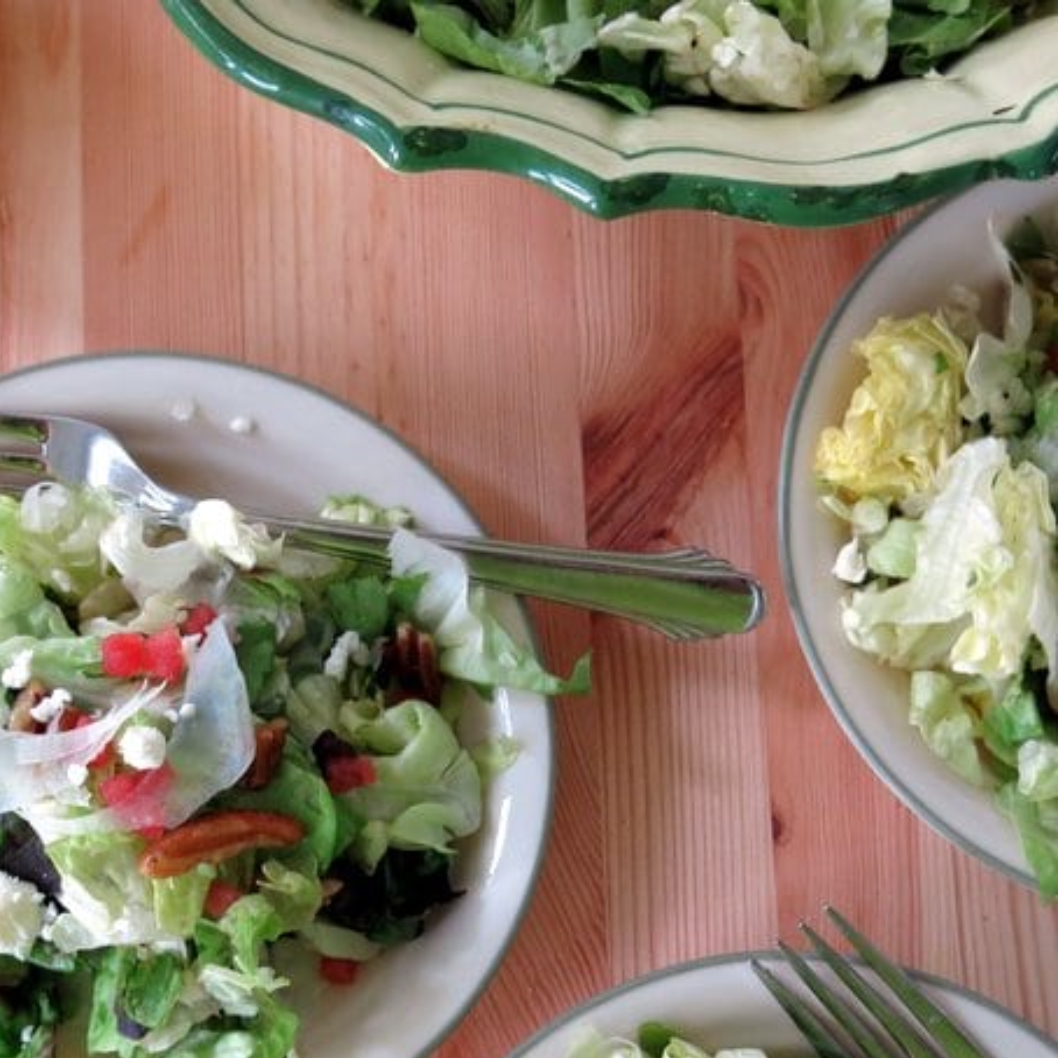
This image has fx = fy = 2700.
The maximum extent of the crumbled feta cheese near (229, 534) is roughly 19 millimetres.
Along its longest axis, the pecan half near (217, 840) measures 31 millimetres.
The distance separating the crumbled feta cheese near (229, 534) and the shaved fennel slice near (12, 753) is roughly 59 millimetres.
